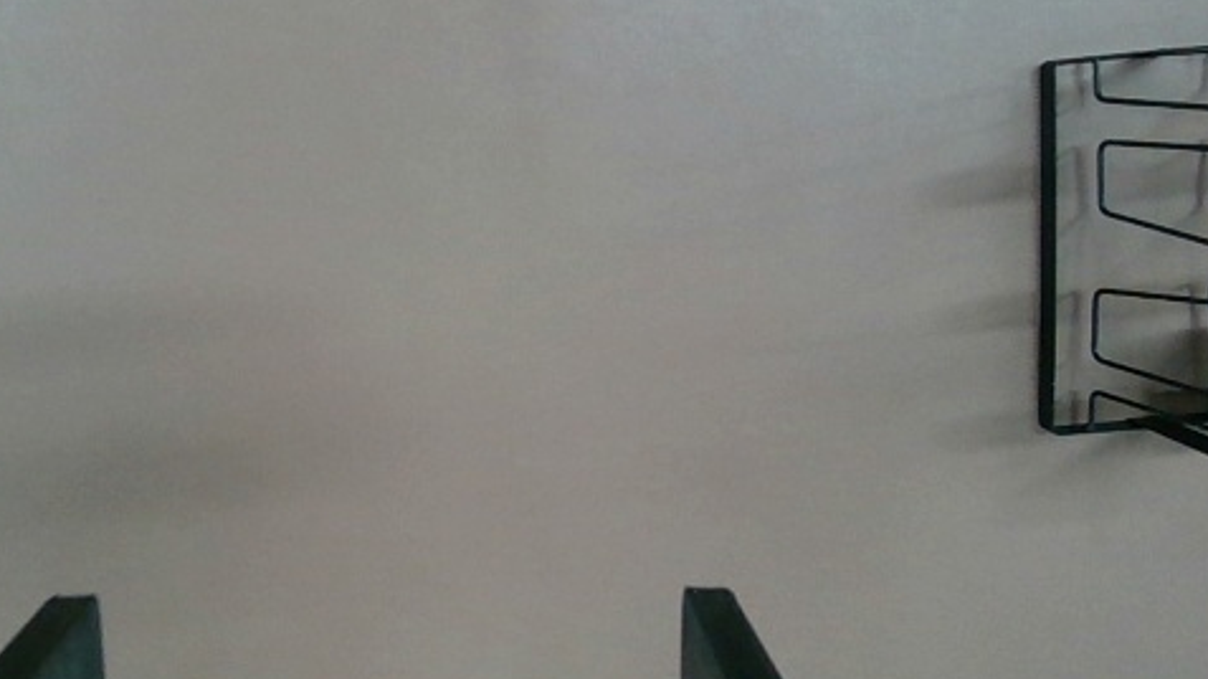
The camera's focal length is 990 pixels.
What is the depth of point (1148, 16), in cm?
57.0
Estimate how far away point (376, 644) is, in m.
0.610
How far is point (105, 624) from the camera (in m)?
0.602
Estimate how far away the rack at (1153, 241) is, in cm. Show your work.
Actual span ≈ 23.1 cm
Edge pixels: (1148, 49), (1148, 429)
Apparent span = 429 - 49 = 380 px
Distance = focal length * actual span / apparent span = 990 * 23.1 / 380 = 60.2 cm
